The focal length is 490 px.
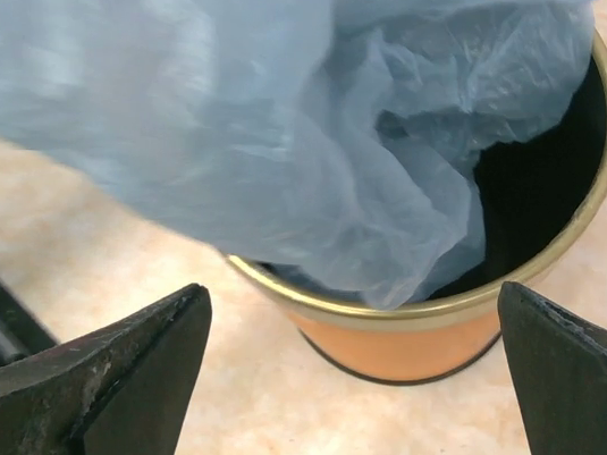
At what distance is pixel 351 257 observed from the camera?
0.182 meters

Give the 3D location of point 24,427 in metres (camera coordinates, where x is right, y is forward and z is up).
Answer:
(-0.038, 0.073, -0.028)

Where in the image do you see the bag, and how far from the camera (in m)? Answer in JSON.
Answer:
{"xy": [283, 119], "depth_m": 0.138}

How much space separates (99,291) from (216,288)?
124 millimetres

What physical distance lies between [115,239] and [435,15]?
44.8 cm

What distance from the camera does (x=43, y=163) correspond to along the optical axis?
2.006 ft

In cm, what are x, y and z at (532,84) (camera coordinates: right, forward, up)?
(10.9, 22.0, 6.8)

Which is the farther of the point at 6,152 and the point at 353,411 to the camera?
the point at 6,152

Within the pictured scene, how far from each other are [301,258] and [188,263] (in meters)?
0.364

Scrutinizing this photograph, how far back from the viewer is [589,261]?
0.437 m

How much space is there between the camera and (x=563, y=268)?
1.443 feet

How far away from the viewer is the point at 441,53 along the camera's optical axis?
204mm

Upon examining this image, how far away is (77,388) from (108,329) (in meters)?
0.023

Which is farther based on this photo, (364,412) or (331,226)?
(364,412)

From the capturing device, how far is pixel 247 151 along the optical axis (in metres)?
0.141

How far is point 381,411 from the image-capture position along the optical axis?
0.429 meters

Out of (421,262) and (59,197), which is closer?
(421,262)

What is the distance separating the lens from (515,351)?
129mm
